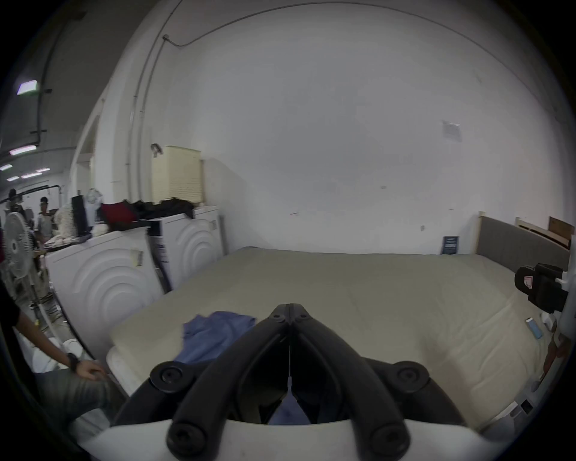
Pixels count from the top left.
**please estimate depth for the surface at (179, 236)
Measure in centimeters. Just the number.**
86.5

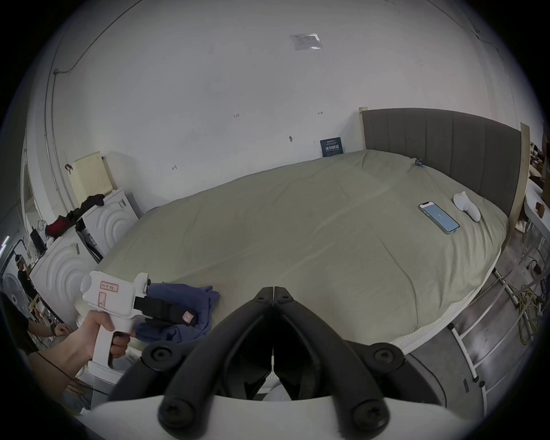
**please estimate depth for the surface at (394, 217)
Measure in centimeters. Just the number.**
36.9

